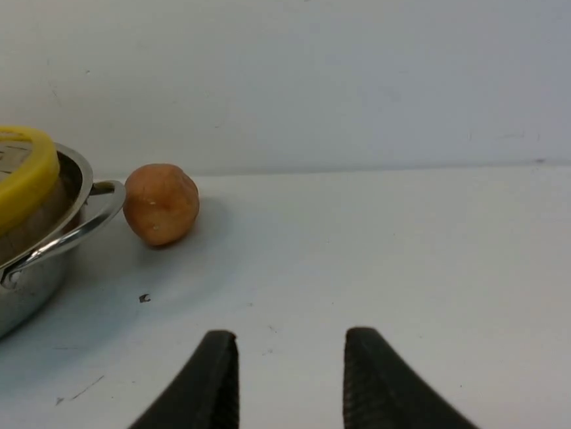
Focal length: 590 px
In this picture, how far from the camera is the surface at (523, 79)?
about 21.0 inches
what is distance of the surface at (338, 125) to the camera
about 22.4 inches
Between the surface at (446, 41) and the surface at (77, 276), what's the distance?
about 14.3 inches
